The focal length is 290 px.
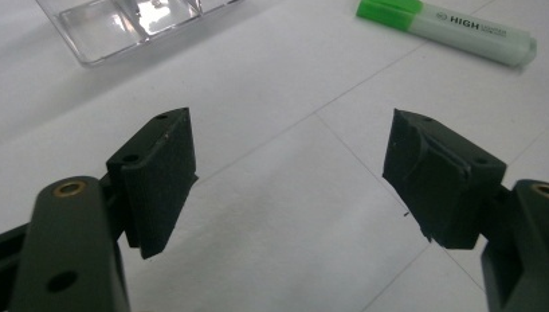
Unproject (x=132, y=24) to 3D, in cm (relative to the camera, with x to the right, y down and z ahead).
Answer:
(-9.8, -9.0, 19.8)

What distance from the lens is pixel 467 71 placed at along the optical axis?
20.0 centimetres

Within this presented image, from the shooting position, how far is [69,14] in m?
0.20

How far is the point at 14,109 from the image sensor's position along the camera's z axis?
0.529 feet

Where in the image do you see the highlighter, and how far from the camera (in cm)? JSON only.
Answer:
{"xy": [450, 35], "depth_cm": 20.1}

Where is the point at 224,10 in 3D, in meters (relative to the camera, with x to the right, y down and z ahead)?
(-0.036, -0.107, 0.212)

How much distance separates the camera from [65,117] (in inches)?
6.38

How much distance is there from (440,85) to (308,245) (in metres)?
0.14

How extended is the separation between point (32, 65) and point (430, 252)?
0.25 meters

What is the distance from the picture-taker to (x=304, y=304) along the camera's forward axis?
13.0 cm

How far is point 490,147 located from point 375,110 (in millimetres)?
71

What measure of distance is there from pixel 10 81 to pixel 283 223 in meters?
0.18

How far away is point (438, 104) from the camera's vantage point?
18.7 cm

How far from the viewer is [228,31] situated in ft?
0.67

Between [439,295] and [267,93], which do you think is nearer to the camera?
[439,295]

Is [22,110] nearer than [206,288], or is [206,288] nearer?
[206,288]

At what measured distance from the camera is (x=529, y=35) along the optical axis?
198 millimetres

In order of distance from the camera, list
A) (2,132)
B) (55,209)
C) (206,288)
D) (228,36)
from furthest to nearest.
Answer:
(228,36), (2,132), (206,288), (55,209)
